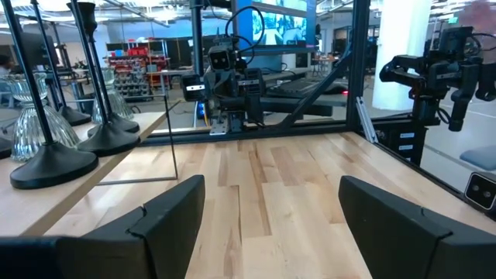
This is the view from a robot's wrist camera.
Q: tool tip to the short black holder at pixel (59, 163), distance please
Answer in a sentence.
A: The separation between the fingertips and the short black holder at pixel (59, 163) measures 380 millimeters.
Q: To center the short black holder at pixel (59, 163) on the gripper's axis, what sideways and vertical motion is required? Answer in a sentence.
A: To line the gripper up with the short black holder at pixel (59, 163) in its own frame, it should move 287 millimeters left and 98 millimeters down.
